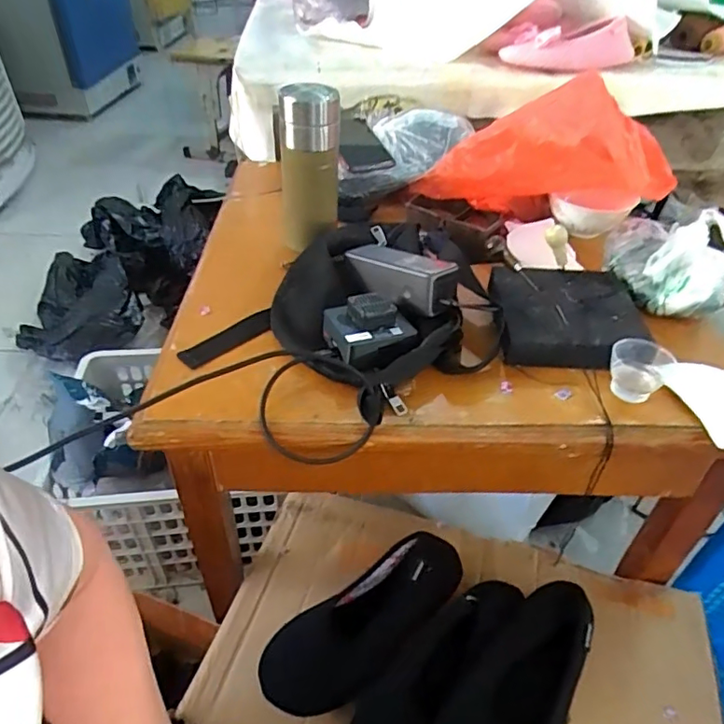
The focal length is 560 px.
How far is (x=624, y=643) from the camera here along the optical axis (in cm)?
63.2

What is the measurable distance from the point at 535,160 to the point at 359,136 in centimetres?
34.0

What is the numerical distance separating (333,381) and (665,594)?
0.508m

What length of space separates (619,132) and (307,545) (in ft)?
2.091

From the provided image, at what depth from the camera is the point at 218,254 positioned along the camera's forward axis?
0.789 meters

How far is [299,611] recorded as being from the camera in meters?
0.641

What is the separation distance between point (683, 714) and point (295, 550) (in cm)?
46.9

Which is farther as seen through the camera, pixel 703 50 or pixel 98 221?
pixel 98 221

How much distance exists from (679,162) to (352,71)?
623 mm

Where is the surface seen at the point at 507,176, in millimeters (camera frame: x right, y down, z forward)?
(195, -249, 748)

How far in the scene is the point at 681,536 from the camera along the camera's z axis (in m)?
0.645

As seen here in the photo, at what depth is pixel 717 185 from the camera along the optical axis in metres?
1.072

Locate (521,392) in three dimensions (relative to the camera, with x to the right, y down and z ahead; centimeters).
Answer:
(15.7, 3.0, 54.7)

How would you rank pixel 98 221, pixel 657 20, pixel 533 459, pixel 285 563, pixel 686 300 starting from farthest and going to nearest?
1. pixel 98 221
2. pixel 657 20
3. pixel 285 563
4. pixel 686 300
5. pixel 533 459

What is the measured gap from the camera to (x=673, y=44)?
106.0cm

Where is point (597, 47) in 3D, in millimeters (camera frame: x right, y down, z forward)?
(390, -521, 919)

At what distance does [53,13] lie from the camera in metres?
2.114

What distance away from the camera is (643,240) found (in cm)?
66.7

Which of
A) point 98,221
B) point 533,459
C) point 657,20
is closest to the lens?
point 533,459

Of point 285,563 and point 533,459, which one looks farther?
point 285,563

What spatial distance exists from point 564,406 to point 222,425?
12.74 inches

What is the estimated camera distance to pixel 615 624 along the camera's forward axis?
643mm

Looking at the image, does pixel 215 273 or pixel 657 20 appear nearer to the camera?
pixel 215 273
